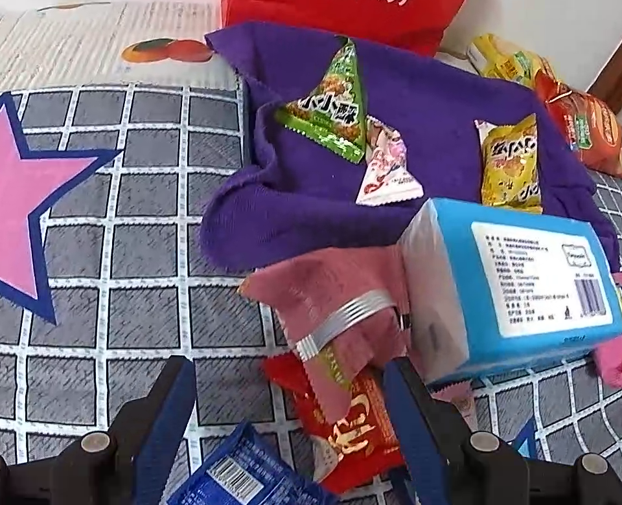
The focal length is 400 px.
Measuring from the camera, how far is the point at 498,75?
42.1cm

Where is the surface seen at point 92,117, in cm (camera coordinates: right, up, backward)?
(-15.1, 9.5, -23.6)

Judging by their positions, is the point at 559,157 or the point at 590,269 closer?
the point at 590,269

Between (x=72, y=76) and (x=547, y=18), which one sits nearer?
(x=72, y=76)

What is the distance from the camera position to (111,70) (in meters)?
0.28

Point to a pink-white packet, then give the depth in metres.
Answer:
(386, 175), 0.235 metres

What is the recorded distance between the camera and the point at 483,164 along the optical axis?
0.31m

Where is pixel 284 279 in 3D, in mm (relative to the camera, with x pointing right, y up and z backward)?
(-11, -11, -168)

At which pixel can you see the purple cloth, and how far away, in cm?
(426,117), 33.7 cm

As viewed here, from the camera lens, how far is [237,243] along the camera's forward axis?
0.666 feet

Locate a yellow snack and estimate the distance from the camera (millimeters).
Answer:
(510, 162), 281 millimeters

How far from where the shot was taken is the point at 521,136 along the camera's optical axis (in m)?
0.27

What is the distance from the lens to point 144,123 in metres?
0.24

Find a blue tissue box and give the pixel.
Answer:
(510,292)

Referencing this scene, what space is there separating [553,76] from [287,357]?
0.53 m

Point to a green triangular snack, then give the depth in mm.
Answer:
(335,111), 263 mm

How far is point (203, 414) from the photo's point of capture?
0.17 metres

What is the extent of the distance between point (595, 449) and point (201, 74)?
42.2 cm

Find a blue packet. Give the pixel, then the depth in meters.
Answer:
[248,498], 0.142 meters

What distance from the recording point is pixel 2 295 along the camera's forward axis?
0.16 m

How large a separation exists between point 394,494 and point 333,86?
250 mm

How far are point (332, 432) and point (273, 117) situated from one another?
0.696 ft
